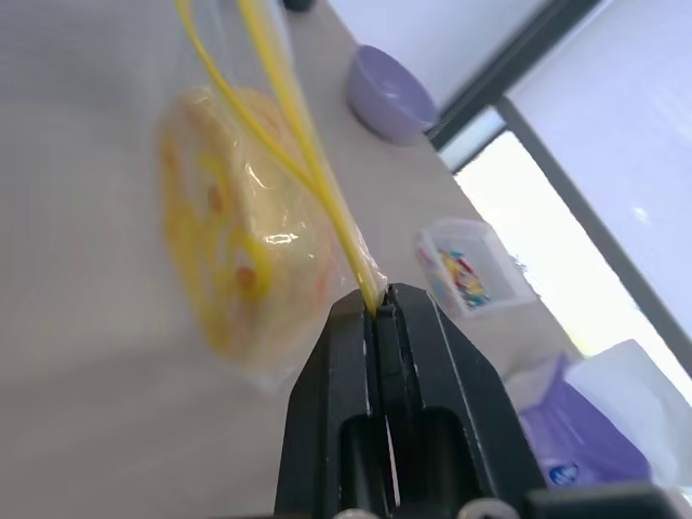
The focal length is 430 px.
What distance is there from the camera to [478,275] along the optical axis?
43.7 centimetres

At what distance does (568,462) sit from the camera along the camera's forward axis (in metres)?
0.295

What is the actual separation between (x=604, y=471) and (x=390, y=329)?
31.1 cm

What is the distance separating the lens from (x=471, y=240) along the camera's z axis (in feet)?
1.500

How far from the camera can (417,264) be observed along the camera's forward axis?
1.352ft

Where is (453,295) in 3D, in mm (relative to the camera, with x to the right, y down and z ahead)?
(105, 33, 403)

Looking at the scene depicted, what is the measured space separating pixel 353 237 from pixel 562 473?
29.7 cm

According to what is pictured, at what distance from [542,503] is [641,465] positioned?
0.335 meters

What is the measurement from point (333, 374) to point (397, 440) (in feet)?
0.046

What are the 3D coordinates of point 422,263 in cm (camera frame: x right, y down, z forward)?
(7.7, 0.3, 41.1)

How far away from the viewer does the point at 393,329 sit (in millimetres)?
77

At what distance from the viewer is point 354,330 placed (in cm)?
7.6

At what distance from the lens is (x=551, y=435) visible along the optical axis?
0.297m

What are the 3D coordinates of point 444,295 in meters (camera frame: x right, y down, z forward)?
(0.097, 0.033, 0.401)

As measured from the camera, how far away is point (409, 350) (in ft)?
0.227

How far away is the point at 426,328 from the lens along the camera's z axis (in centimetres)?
7.3

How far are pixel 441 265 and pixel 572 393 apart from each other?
6.11 inches

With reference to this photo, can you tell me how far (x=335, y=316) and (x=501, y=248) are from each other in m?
0.448
